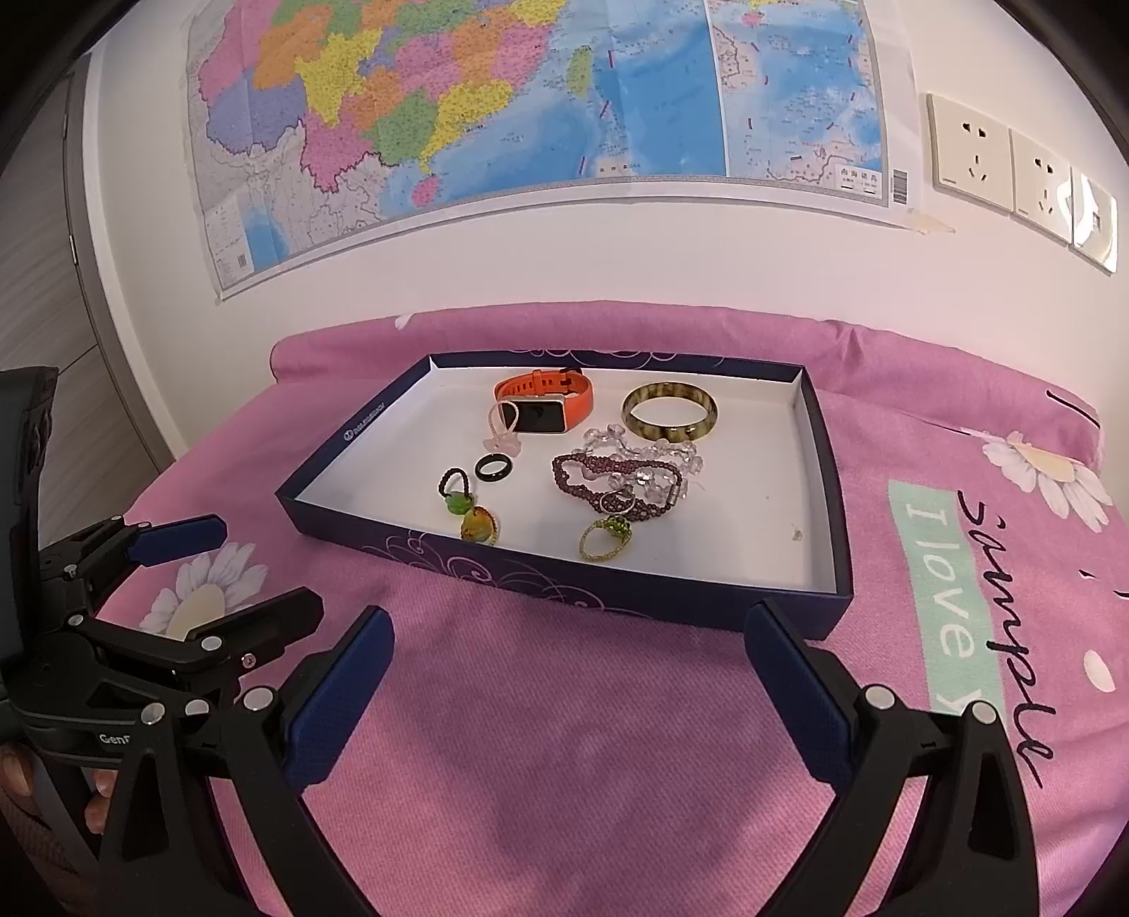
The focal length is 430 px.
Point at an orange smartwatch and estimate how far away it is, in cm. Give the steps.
Pixel: (544, 403)
Opposite edges: (496, 401), (593, 401)
Apparent size = 593 − 496 = 97 px
Physical size ≈ 6.2 cm
Depth = focal length × physical size ÷ apparent size = 430 × 6.2 ÷ 97 = 27.5 cm
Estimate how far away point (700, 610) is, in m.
0.15
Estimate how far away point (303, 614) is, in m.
0.12
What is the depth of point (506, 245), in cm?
35.3
